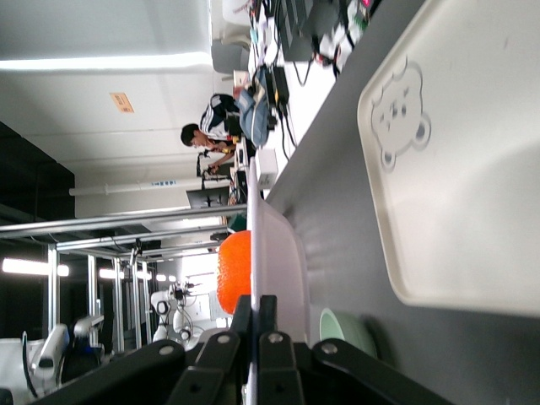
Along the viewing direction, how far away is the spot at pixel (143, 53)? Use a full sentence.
The z-distance from the camera to the spot at pixel (143, 53) is 308.5 cm.

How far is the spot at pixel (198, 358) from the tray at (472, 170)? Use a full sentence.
The vector from the spot at pixel (198, 358) to the tray at (472, 170) has a length of 25.9 cm.

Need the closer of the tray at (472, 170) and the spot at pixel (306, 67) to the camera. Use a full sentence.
Measured from the camera, the closer of the tray at (472, 170) and the spot at pixel (306, 67) is the tray at (472, 170).

